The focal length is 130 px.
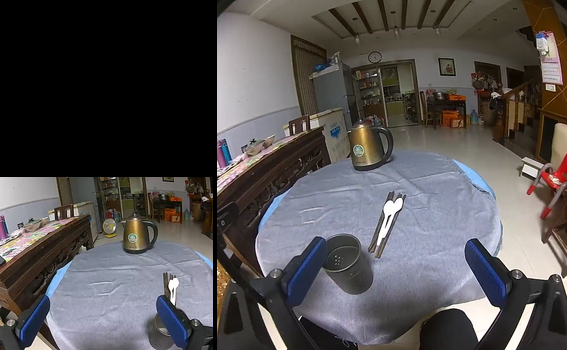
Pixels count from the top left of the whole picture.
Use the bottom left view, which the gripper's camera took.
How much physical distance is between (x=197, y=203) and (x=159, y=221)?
2.014 m

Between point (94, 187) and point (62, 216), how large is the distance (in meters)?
1.653

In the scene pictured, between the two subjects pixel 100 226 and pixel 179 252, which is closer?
pixel 179 252

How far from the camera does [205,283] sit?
0.410 metres

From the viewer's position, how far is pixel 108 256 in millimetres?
734

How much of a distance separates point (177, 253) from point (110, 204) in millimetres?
4390

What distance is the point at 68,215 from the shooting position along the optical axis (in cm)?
148.7

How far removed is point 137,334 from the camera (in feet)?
1.000

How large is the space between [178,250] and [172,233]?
237.7 cm

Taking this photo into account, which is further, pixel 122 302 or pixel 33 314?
pixel 122 302

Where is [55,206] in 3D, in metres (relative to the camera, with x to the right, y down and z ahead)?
(-1.026, -1.130, 2.170)

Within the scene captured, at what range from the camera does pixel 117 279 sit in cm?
53.7

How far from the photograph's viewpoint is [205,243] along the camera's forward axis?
2.041 meters

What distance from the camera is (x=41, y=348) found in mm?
763

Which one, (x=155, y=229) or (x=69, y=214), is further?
(x=69, y=214)

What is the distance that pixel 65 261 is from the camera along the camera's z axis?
73.0cm

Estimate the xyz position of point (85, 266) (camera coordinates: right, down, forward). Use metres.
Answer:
(-0.115, 0.015, 0.669)
